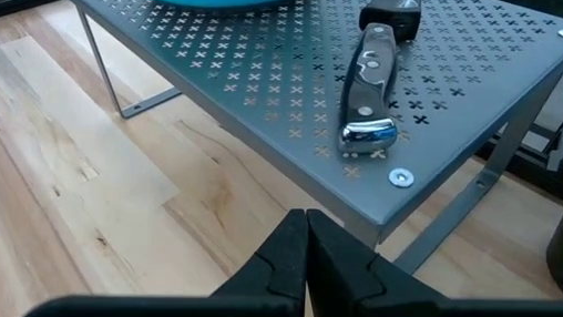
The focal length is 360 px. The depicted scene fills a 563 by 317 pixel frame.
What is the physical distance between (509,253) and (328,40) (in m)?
0.208

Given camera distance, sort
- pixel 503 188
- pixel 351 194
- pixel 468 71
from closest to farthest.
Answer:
pixel 351 194, pixel 468 71, pixel 503 188

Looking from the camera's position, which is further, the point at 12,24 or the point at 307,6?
the point at 12,24

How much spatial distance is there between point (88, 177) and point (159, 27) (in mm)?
168

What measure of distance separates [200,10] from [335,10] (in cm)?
9.3

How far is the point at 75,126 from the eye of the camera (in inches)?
14.82

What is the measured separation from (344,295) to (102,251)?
0.258 meters

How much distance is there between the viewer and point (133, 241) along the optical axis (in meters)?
0.277

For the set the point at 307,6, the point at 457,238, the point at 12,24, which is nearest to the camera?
the point at 307,6

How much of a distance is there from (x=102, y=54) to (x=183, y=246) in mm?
340

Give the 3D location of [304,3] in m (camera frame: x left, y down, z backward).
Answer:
(-0.016, -0.111, -0.258)

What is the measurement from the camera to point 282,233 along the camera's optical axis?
0.083 meters

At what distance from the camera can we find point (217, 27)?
235 mm

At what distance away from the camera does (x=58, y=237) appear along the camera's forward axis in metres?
0.278

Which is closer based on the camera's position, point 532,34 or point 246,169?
point 532,34

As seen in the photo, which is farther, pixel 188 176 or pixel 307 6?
pixel 188 176

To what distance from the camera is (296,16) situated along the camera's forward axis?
245mm

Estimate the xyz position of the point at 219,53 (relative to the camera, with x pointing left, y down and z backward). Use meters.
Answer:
(0.036, -0.062, -0.210)

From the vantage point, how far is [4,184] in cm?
31.8

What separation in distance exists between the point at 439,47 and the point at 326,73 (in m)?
0.073

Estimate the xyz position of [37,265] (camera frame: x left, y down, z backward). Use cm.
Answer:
(18.4, 8.0, -26.1)

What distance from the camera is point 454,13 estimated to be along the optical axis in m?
0.242

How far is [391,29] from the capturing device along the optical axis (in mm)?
201
